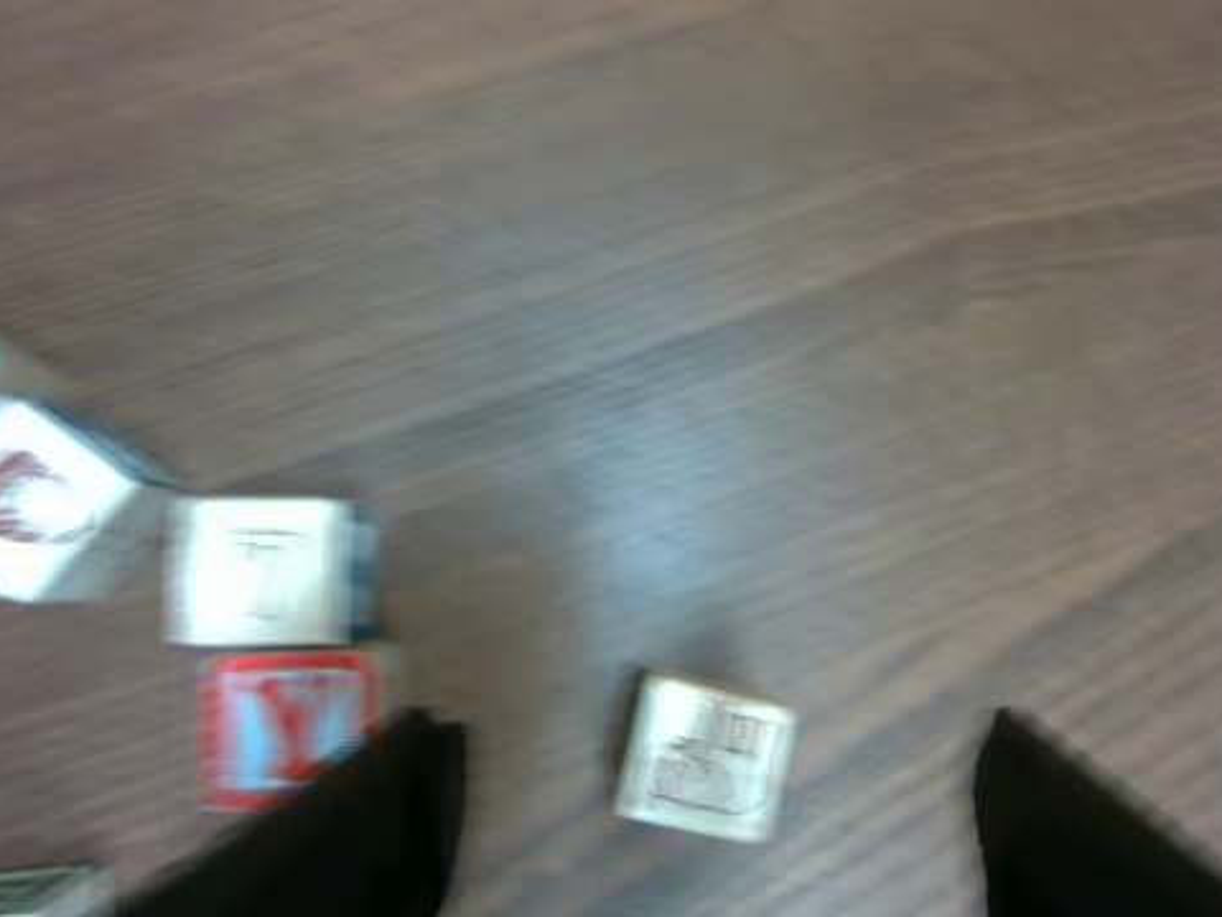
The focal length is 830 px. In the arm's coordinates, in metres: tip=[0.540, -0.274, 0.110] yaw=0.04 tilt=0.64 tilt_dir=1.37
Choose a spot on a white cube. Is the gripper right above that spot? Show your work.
White cube: at (711, 737)
Where the gripper would land: (603, 668)
Offset right in the image ≈ 0.021 m
Offset up in the image ≈ -0.012 m
Image right, in the arm's axes = (cos(yaw), sin(yaw)) = (cos(0.04), sin(0.04)) = (0.999, 0.040)
Image up, in the arm's axes = (-sin(yaw), cos(yaw)) = (-0.040, 0.999)
Move = offset right × image right + offset up × image up = 0.021 × (0.999, 0.040) + (-0.012) × (-0.040, 0.999) = (0.021, -0.011) m
Goal = tip + move = (0.540, -0.274) + (0.021, -0.011) = (0.561, -0.285) m
Length of the move = √(0.021² + (-0.011)²) = 0.024 m
Lined up (within 0.02 m)? 0.024 ≥ 0.02, so no
